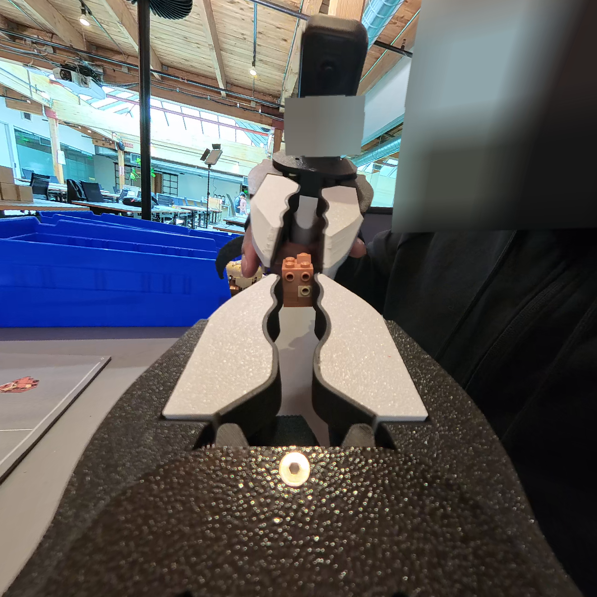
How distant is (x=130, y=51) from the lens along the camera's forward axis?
4433 millimetres

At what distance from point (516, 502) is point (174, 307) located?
1.163ft

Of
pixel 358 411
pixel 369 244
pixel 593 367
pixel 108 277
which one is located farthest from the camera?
pixel 369 244

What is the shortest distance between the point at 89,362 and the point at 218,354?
0.253m

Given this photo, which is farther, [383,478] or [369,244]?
[369,244]

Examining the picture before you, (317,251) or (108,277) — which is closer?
(317,251)

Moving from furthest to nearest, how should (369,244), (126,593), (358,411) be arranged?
(369,244) → (358,411) → (126,593)

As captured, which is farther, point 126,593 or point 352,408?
point 352,408

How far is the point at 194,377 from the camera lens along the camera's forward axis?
0.072m

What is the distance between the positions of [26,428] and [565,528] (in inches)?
13.92

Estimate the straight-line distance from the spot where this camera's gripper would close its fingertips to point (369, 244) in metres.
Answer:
0.322

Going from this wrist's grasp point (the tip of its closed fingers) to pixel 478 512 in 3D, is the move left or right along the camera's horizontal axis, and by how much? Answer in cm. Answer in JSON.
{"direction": "right", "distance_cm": 3.2}

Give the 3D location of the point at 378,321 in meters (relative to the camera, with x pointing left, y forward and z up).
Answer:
(-0.030, 0.093, -0.009)

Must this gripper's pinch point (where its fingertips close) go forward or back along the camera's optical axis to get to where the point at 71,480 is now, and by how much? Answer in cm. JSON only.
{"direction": "back", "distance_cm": 9.2}

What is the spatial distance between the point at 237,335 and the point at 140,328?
306 mm

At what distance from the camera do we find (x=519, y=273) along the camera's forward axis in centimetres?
21.3

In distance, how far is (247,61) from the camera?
14.183ft

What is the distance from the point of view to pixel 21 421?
0.177 meters

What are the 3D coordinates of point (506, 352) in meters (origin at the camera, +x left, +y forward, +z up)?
(-0.166, 0.201, -0.043)

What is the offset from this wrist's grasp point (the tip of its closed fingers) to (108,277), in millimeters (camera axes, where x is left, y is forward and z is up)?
(220, 149, 14)

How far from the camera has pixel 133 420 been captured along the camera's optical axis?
6.1 cm

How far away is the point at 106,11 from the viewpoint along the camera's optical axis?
3608 millimetres

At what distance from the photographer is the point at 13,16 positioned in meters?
3.848

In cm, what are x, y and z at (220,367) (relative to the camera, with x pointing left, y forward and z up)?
(2.3, 7.5, -2.1)

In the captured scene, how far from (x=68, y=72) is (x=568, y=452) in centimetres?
698.3

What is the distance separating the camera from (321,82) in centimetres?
18.2
